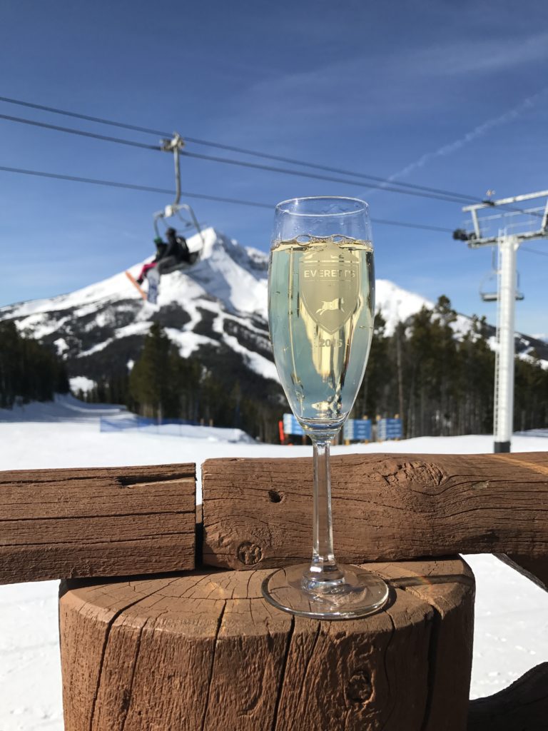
* **larger physical object the glass base at pixel x=326, y=592 or the champagne flute at pixel x=321, y=375:** The champagne flute
* **the glass stem at pixel x=323, y=518 depth:** 39.7 cm
* **length (the glass stem at pixel x=323, y=518):** 7.1 cm
* **the glass base at pixel x=326, y=592 depth from viewpoint:** 40.3 cm
* **estimated width of the glass stem at pixel x=323, y=518:** 0.9 cm
* **3D dist the glass base at pixel x=326, y=592 to the glass stem at pixel x=323, y=518:** 3.9 cm
